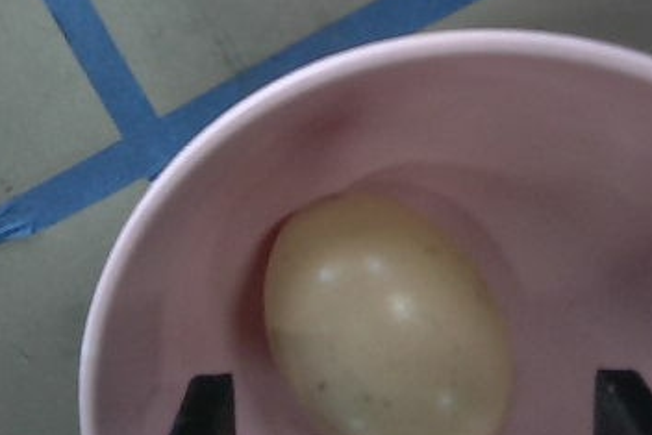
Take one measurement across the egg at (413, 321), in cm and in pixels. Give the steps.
Real size ≈ 4.2 cm
Endpoints: (294, 393), (482, 281)
Size in the image = √((482 − 294)² + (393 − 281)²) = 219 px
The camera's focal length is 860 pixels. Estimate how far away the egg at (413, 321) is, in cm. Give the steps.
Distance = focal length × real size / size in the image = 860 × 4.2 / 219 = 16.5 cm
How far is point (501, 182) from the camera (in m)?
0.17
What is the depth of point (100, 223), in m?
0.20
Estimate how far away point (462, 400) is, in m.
0.16
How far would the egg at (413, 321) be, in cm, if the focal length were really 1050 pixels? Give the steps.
Distance = focal length × real size / size in the image = 1050 × 4.2 / 219 = 20.1 cm
